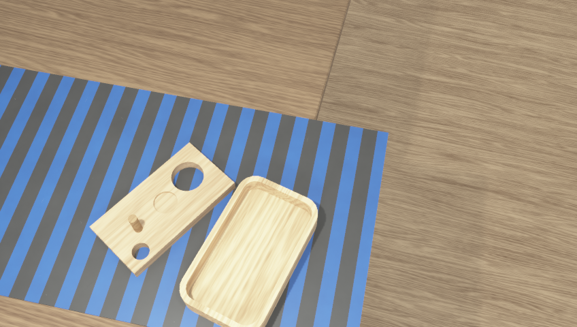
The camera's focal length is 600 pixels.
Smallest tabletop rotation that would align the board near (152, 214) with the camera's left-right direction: 46 degrees
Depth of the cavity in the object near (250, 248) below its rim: 2.6 centimetres
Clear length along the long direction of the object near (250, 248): 18.6 centimetres
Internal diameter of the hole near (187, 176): 4.7 centimetres
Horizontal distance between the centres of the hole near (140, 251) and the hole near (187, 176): 12.6 centimetres
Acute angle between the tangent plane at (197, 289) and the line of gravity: 90 degrees
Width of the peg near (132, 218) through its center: 1.2 centimetres
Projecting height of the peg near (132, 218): 3.6 centimetres
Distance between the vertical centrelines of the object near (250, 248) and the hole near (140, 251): 15.0 centimetres
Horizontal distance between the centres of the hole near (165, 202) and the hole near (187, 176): 5.0 centimetres
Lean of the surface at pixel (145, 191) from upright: 90 degrees
